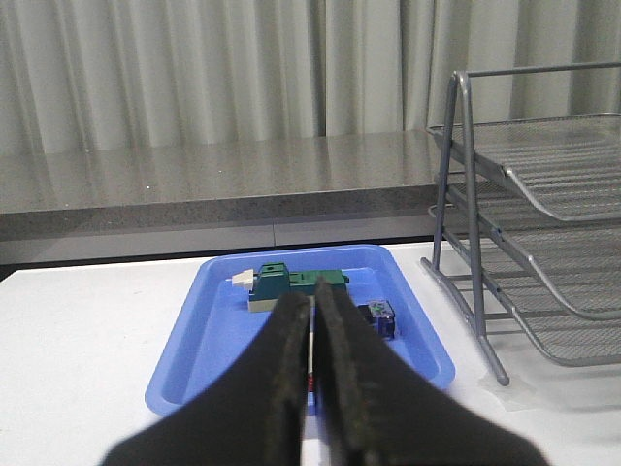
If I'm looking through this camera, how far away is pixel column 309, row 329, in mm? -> The camera is 106 mm from pixel column 309, row 329.
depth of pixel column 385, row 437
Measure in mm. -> It's about 61 mm away.
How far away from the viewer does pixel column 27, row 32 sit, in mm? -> Maybe 1247 mm.
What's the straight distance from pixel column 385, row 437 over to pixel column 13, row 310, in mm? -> Approximately 715 mm.
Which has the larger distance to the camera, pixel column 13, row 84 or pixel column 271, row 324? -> It would be pixel column 13, row 84.
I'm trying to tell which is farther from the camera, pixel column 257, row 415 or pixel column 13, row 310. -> It's pixel column 13, row 310.
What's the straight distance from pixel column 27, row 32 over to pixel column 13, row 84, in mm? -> My estimate is 155 mm.
